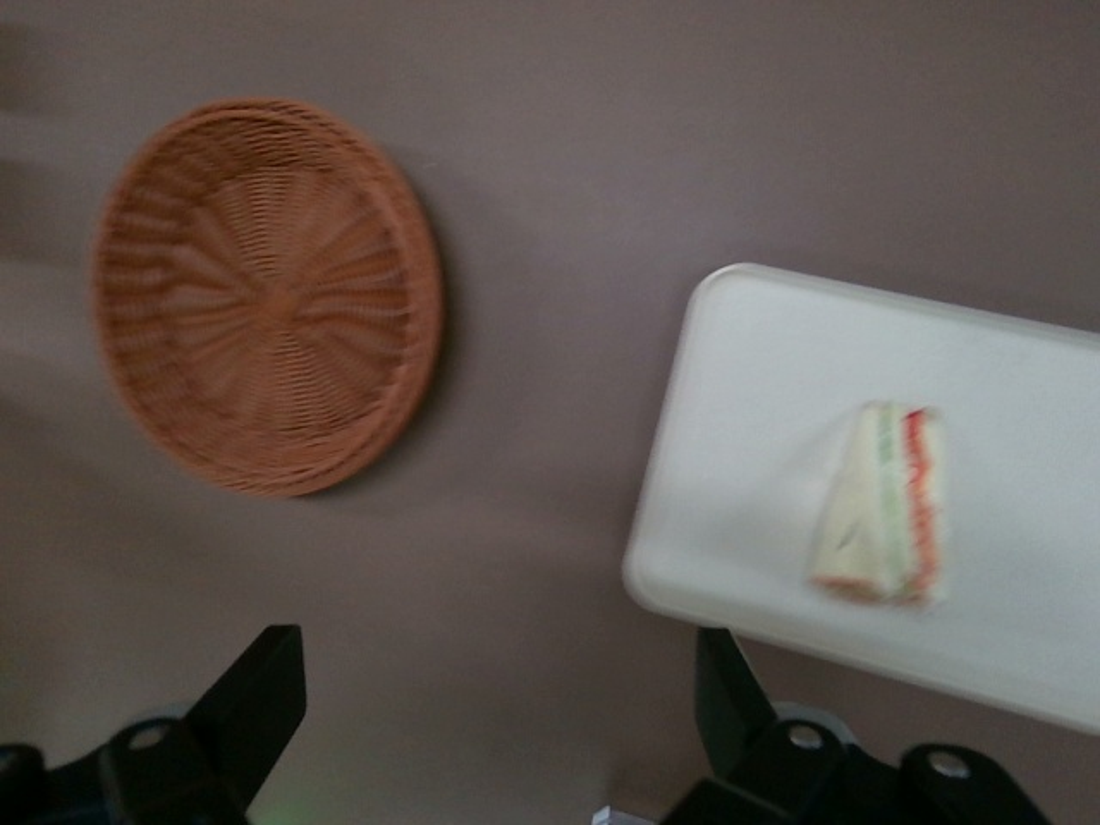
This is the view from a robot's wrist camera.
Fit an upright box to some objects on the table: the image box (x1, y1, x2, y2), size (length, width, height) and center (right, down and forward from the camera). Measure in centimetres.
- brown wicker basket: [93, 100, 443, 497], [28.3, 28.1, 5.9], [-21.3, -8.2, 52.0] cm

